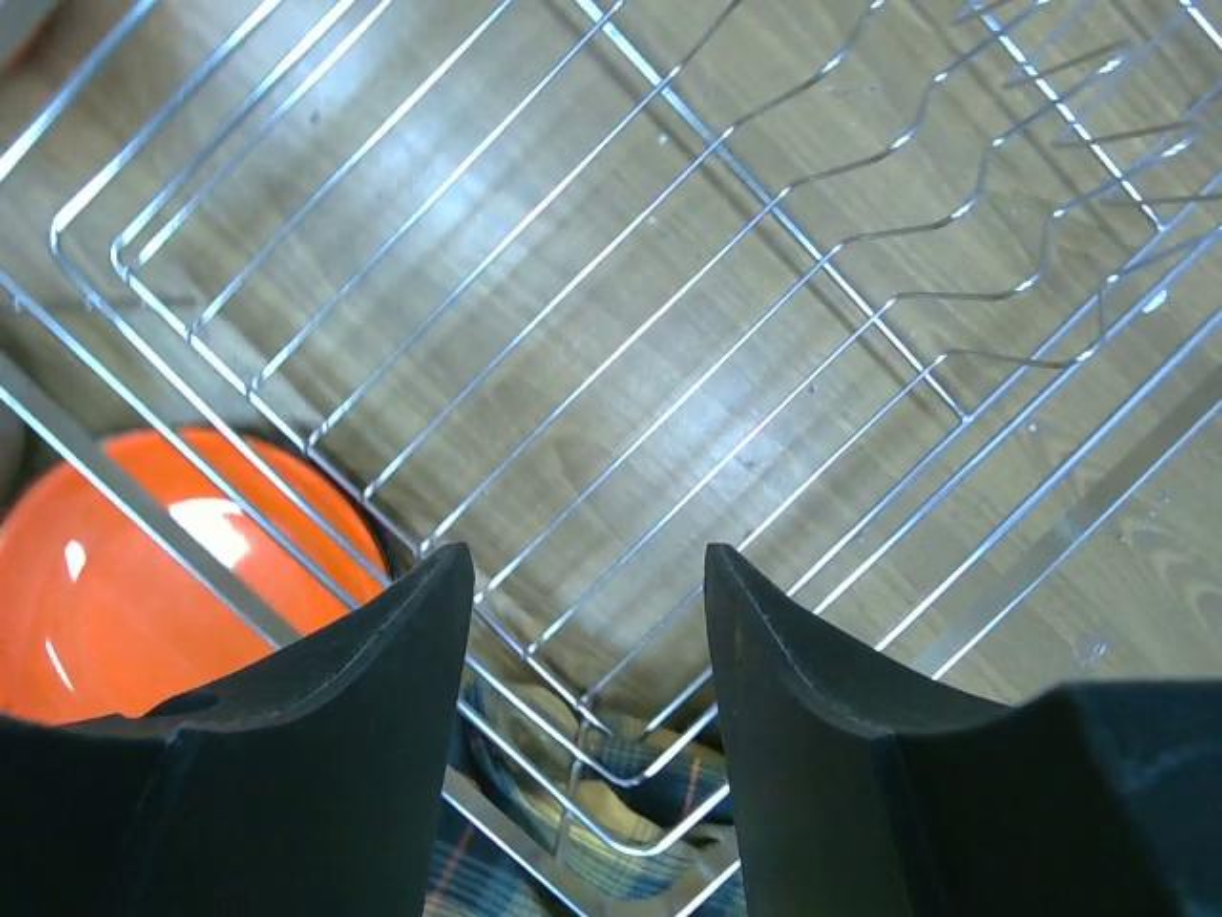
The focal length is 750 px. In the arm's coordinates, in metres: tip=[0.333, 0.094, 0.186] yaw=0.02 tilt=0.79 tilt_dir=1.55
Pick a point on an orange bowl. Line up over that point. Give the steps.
Orange bowl: pixel (107, 629)
Where the gripper would land: (582, 475)
Gap right in the picture ≈ -0.184 m
Gap up in the picture ≈ -0.054 m
Picture right, in the arm's axes = (cos(yaw), sin(yaw)) = (cos(0.02), sin(0.02)) = (1.000, 0.020)
Picture up, in the arm's axes = (-sin(yaw), cos(yaw)) = (-0.020, 1.000)
Move = gap right · picture right + gap up · picture up = -0.184 · (1.000, 0.020) + (-0.054) · (-0.020, 1.000) = (-0.183, -0.058) m
New position = tip + move = (0.333, 0.094) + (-0.183, -0.058) = (0.150, 0.036) m
Distance to move = √((-0.183)² + (-0.058)²) = 0.192 m
Already lined up (within 0.02 m)? 0.192 ≥ 0.02, so no
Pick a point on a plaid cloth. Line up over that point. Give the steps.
Plaid cloth: pixel (472, 877)
Where the gripper would land: (582, 475)
Gap right in the picture ≈ -0.041 m
Gap up in the picture ≈ -0.134 m
Picture right, in the arm's axes = (cos(yaw), sin(yaw)) = (cos(0.02), sin(0.02)) = (1.000, 0.020)
Picture up, in the arm's axes = (-sin(yaw), cos(yaw)) = (-0.020, 1.000)
Move = gap right · picture right + gap up · picture up = -0.041 · (1.000, 0.020) + (-0.134) · (-0.020, 1.000) = (-0.038, -0.135) m
New position = tip + move = (0.333, 0.094) + (-0.038, -0.135) = (0.295, -0.041) m
Distance to move = √((-0.038)² + (-0.135)²) = 0.140 m
Already lined up (within 0.02 m)? 0.140 ≥ 0.02, so no
